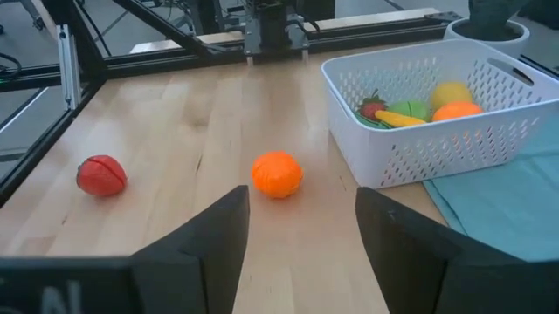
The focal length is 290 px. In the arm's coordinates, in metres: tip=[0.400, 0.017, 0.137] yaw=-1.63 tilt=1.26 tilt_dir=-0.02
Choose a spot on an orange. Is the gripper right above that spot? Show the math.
Orange: pixel (277, 174)
Spot straight below the gripper: below the picture
Error right in the picture ≈ -0.025 m
Error up in the picture ≈ 0.135 m
Picture right, in the arm's axes = (cos(yaw), sin(yaw)) = (cos(-1.63), sin(-1.63)) = (-0.059, -0.998)
Picture up, in the arm's axes = (-sin(yaw), cos(yaw)) = (0.998, -0.059)
Move = error right × picture right + error up × picture up = -0.025 × (-0.059, -0.998) + 0.135 × (0.998, -0.059) = (0.136, 0.017) m
Goal = tip + move = (0.400, 0.017) + (0.136, 0.017) = (0.536, 0.034) m
Distance to move = √(0.136² + 0.017²) = 0.137 m
Lined up (within 0.02 m)? 0.137 ≥ 0.02, so no
